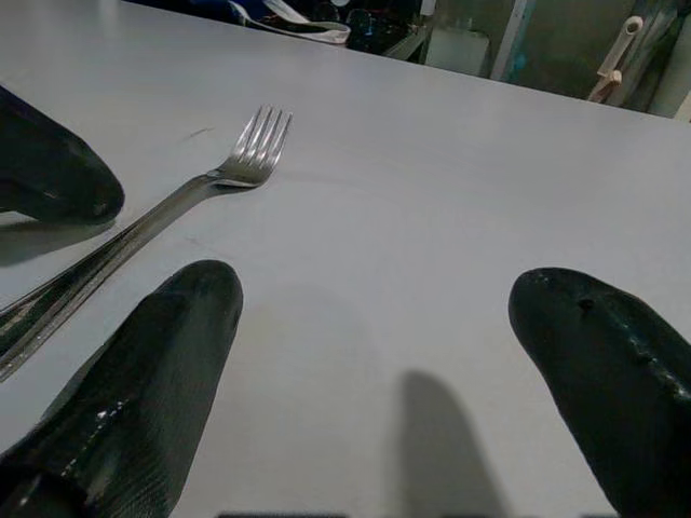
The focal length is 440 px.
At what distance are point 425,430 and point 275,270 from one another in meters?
0.075

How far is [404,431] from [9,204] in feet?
0.458

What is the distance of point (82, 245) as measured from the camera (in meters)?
0.151

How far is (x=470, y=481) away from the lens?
0.102 m

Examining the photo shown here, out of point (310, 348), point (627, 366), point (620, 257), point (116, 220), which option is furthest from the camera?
point (620, 257)

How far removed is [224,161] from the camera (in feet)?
0.739

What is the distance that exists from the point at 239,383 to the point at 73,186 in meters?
0.092

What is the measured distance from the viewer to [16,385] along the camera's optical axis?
10.3 centimetres

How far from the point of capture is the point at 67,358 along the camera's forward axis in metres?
0.112

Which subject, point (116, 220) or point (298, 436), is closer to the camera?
point (298, 436)

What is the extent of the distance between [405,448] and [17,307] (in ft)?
0.372

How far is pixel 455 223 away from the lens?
20.7 centimetres

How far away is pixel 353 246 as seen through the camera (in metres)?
0.178

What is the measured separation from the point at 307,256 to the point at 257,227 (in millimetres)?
27

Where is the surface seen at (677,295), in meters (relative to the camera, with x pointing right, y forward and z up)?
(0.143, 0.185, -0.017)

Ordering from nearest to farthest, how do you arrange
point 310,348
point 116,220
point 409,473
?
point 409,473
point 310,348
point 116,220

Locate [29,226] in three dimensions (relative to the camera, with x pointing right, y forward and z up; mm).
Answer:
(-115, 157, 11)

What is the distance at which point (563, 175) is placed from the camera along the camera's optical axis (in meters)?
0.292

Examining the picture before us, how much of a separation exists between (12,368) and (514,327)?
0.408ft

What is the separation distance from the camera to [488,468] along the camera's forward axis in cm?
10.6

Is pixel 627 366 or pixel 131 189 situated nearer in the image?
pixel 627 366

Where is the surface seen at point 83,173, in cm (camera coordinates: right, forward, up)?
(-9.0, 14.8, 2.9)
